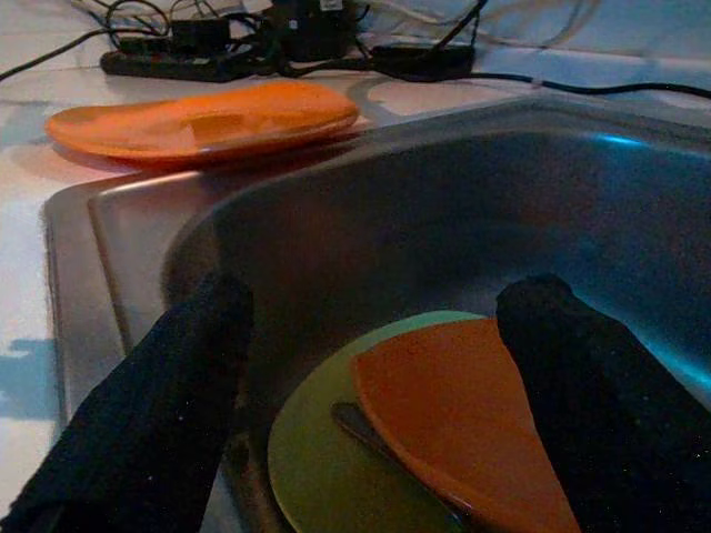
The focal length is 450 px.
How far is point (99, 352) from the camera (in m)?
0.139
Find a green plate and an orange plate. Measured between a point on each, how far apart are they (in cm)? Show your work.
Green plate: at (334, 468), depth ≈ 27.6 cm
Orange plate: at (207, 118), depth ≈ 38.0 cm
Difference across the image ≈ 27.5 cm
Depth difference = 38.0 − 27.6 = 10.4 cm
Straight-line distance = √(difference across the image² + depth difference²) = √(27.5² + 10.4²) = 29.4 cm
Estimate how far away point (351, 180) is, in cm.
31.5
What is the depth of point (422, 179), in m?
0.344
